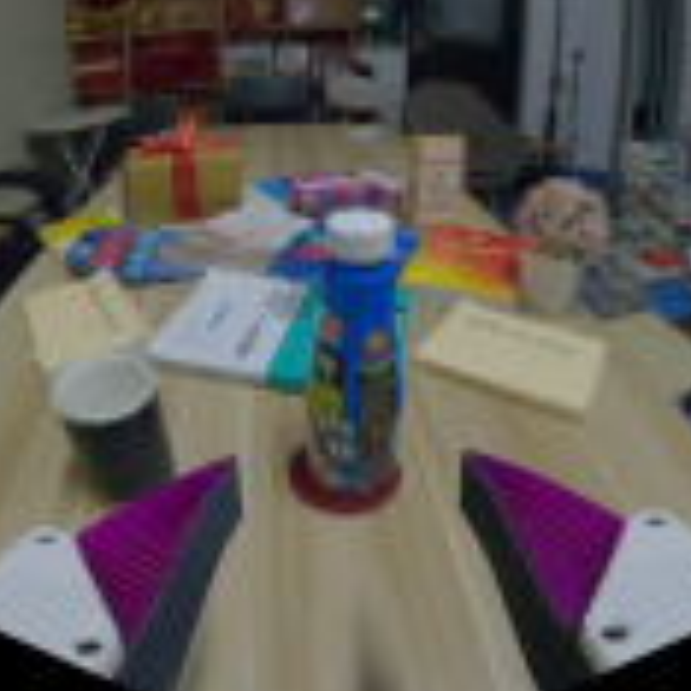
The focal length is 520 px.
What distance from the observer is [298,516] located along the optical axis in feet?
1.251

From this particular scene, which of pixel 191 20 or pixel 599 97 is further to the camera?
pixel 599 97

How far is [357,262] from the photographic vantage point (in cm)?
28.5

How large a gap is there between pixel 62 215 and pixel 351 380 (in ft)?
5.172

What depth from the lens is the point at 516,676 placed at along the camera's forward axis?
0.260 meters

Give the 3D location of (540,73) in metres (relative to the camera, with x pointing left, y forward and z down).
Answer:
(-1.509, 3.345, -2.027)

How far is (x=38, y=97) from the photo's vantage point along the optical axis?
2.340 meters

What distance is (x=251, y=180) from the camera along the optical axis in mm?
1114

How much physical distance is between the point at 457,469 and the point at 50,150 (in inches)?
124.49

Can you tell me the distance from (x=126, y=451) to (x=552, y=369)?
401 millimetres

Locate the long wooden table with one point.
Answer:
[339,611]

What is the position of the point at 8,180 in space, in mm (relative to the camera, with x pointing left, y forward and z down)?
(1187, 1454, -526)

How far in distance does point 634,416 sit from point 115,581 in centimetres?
49.4

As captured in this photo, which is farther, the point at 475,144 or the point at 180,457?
the point at 475,144

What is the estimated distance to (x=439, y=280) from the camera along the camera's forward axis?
2.211 ft

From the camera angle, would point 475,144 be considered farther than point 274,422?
Yes

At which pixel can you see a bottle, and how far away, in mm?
(357, 345), 310 mm

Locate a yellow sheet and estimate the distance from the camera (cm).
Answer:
(516,357), 51.8 cm

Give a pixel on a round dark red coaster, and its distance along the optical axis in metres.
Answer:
(345, 504), 0.382 metres

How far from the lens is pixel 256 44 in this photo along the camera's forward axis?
290.5cm

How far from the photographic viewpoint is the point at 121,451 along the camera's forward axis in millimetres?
345

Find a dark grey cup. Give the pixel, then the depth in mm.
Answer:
(115, 422), 328 mm
